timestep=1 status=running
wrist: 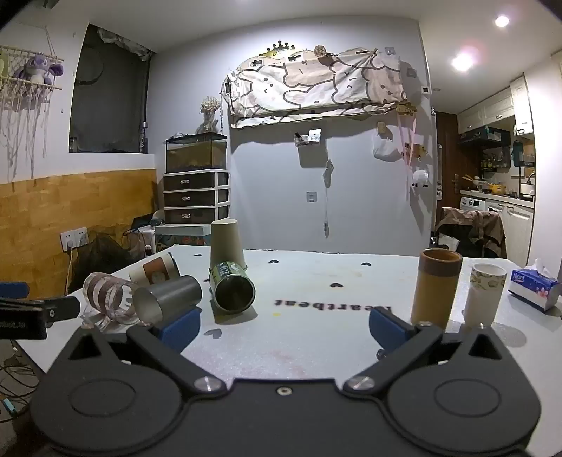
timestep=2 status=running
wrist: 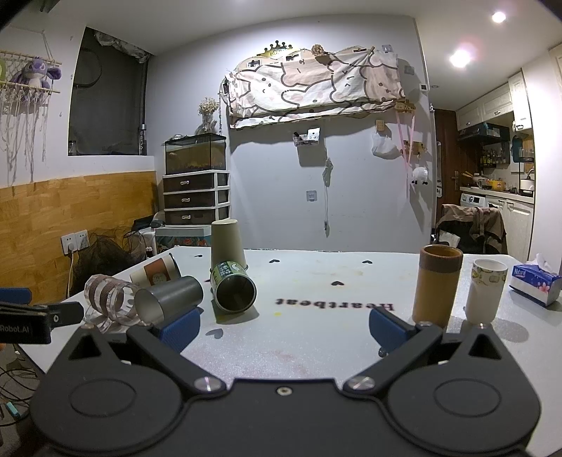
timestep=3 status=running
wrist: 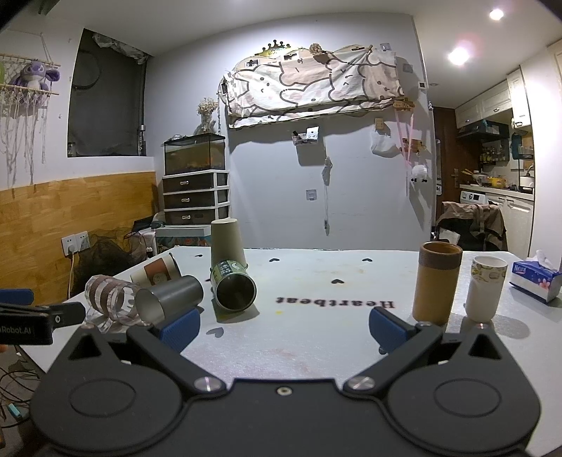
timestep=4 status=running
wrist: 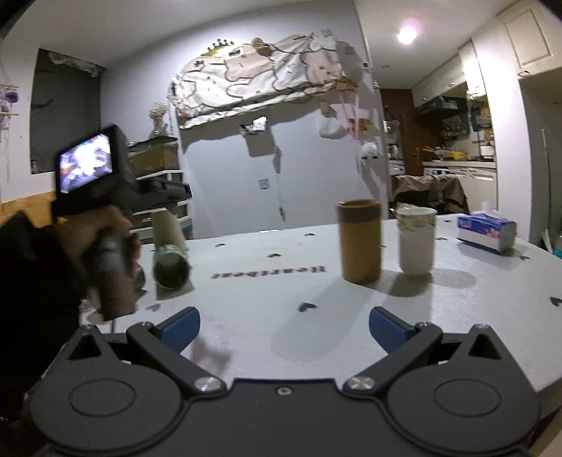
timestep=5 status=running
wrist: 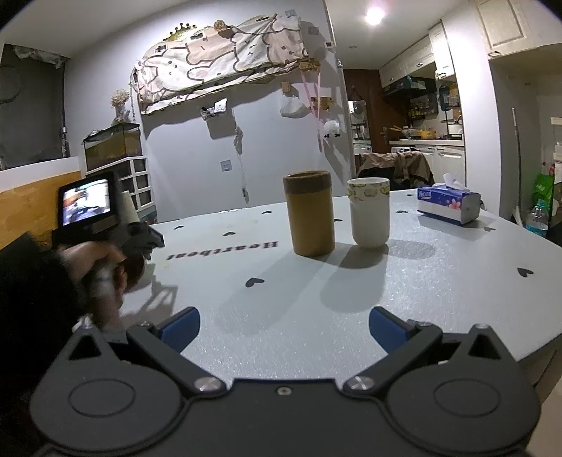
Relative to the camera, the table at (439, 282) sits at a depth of 27 cm.
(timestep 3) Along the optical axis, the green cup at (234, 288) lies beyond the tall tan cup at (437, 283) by 11 cm.
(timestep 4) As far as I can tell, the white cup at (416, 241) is 35 cm from the camera.
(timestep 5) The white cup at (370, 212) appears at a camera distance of 36 cm.
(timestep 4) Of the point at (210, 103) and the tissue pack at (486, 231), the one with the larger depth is the point at (210, 103).
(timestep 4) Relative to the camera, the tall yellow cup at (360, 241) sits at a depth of 37 cm.
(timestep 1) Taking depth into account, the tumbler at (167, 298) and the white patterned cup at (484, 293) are 49 cm apart.
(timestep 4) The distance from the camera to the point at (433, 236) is 35 cm.
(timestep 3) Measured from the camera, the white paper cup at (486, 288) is 31 cm away.
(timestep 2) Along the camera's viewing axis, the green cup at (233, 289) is 44 cm out.
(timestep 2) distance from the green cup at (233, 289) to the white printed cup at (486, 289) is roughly 42 cm
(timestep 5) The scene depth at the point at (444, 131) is 234 cm.
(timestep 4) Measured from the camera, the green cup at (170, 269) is 45 cm away.
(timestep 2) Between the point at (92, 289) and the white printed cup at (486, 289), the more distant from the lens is the point at (92, 289).
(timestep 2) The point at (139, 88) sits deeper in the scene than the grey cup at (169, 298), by 97 cm.
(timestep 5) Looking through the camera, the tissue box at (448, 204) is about 42 cm away.
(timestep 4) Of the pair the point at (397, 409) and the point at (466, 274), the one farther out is the point at (466, 274).
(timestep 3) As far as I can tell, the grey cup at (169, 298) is 37 cm from the camera.
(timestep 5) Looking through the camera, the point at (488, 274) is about 25 cm away.
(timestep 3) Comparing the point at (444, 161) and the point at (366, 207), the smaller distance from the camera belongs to the point at (366, 207).
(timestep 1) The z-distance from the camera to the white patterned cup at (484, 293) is 31 cm.
